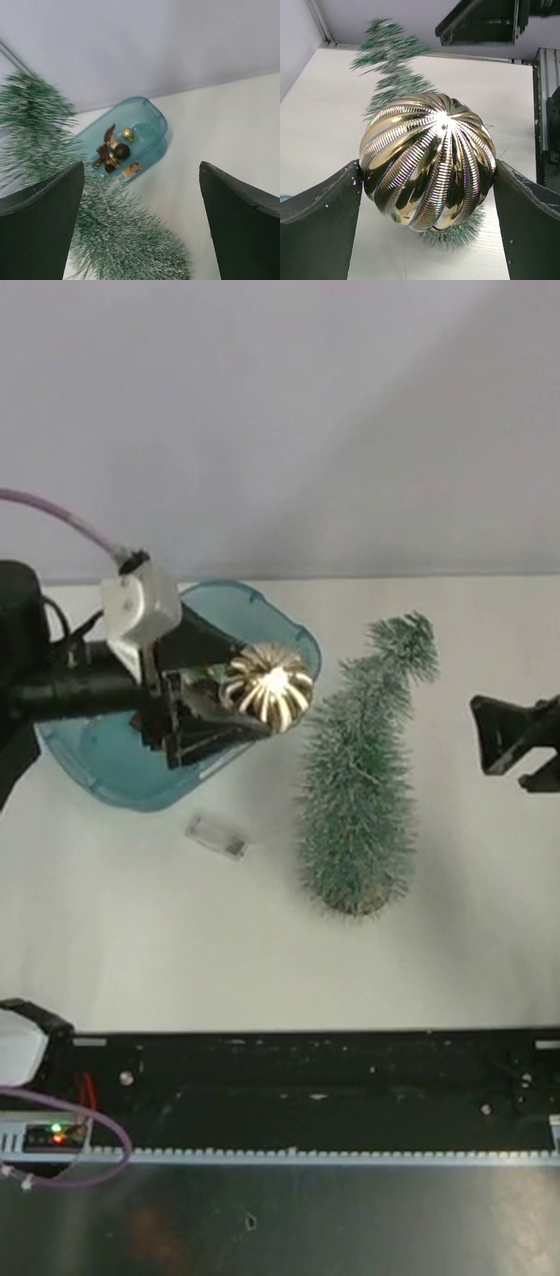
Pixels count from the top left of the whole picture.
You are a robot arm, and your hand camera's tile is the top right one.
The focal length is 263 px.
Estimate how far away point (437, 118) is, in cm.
13.3
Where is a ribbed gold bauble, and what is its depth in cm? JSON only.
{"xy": [429, 163], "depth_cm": 12.4}
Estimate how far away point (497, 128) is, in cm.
65.5
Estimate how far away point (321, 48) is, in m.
0.885
